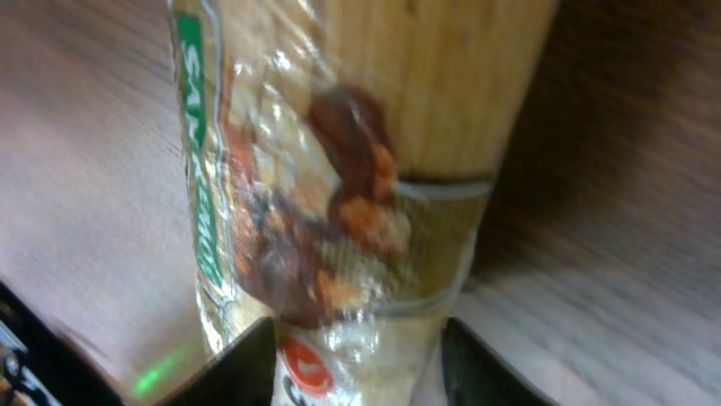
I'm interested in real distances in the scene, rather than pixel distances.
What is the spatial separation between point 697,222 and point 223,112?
0.307 ft

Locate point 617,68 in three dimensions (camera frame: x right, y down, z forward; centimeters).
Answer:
(4.9, -2.5, 6.8)

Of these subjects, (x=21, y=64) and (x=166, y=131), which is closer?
(x=166, y=131)

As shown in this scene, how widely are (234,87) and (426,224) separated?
41 millimetres

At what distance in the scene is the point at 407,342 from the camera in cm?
7.9

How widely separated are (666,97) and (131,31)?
0.527 feet

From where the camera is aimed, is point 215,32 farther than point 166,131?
No

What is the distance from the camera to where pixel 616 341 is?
87 millimetres

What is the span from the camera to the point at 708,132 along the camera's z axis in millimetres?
66

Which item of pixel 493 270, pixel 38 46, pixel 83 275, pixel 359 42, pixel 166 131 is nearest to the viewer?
pixel 359 42

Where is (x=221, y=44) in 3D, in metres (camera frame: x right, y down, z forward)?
(-0.023, -0.027, 0.061)

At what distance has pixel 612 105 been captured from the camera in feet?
0.232

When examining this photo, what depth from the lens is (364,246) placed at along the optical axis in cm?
6.6

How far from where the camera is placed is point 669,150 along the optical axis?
0.069 m

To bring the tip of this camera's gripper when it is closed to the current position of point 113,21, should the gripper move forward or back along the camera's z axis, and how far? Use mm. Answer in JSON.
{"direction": "forward", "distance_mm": 41}

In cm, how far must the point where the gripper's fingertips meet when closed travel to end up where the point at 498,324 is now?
4.0

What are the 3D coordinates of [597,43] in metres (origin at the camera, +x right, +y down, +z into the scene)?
(0.045, -0.030, 0.068)

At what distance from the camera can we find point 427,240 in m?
0.066

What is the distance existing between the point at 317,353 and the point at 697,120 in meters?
0.088

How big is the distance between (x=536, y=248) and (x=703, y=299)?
32mm

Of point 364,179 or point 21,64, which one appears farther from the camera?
point 21,64

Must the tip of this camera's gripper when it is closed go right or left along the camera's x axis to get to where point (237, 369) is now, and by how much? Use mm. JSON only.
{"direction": "left", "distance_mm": 22}

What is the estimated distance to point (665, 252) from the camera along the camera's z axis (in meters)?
0.076

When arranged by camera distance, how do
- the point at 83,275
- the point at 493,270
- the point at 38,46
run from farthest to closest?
the point at 83,275 → the point at 38,46 → the point at 493,270

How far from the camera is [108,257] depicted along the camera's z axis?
0.218 meters

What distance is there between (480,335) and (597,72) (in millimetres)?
74

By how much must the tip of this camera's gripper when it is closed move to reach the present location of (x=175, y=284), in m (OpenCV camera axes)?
(-0.094, 0.008, 0.093)
